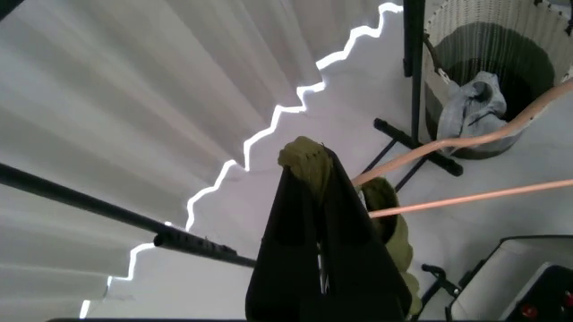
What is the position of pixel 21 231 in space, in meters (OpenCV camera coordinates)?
(-0.906, 0.235, 0.969)

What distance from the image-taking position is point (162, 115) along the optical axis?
1097mm

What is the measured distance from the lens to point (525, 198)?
3.259 feet

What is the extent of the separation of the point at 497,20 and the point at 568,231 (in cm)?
73.1

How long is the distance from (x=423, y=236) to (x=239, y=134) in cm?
92.1

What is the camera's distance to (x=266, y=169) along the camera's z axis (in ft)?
4.692

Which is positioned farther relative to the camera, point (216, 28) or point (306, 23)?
point (306, 23)

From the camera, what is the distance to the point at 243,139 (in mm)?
1463

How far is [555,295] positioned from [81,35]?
1394 mm

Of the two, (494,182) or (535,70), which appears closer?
(535,70)

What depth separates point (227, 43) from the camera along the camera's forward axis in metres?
1.106

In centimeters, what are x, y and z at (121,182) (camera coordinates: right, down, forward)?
(-65.4, 8.1, 113.3)

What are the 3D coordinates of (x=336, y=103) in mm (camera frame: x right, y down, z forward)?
(255, -301, 1456)

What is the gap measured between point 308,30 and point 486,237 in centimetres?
110.0

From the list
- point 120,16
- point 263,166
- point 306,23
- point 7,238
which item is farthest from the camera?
point 263,166

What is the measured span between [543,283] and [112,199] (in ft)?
4.608

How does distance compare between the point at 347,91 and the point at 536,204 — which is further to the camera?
the point at 347,91

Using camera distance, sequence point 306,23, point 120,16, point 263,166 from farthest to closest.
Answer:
point 263,166, point 306,23, point 120,16

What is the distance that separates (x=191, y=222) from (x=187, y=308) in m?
0.392

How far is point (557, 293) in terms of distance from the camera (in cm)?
67.9

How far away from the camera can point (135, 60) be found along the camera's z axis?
926 mm

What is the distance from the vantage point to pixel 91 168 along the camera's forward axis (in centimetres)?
102.3

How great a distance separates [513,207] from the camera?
99.8 centimetres
